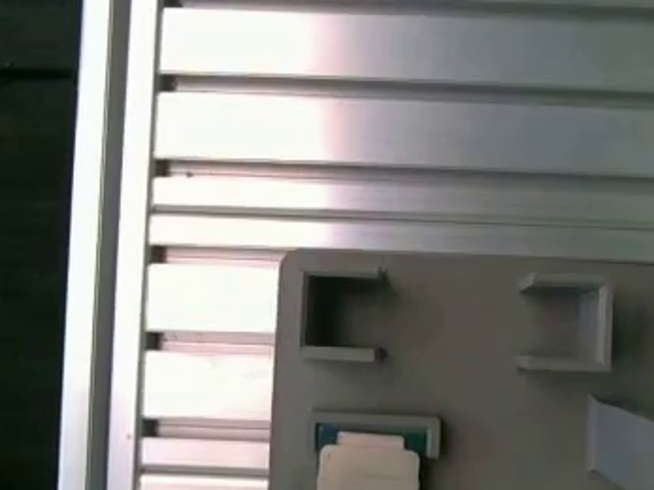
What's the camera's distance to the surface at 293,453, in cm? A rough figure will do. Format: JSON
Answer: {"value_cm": 33}
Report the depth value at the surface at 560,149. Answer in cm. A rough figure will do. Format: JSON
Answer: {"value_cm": 34}
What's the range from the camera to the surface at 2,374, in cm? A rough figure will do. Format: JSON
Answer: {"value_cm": 124}
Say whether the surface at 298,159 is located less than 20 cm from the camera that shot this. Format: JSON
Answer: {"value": false}
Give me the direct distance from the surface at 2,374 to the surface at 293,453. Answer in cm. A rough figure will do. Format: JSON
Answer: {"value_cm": 105}
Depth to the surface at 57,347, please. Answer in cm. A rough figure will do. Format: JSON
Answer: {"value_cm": 124}
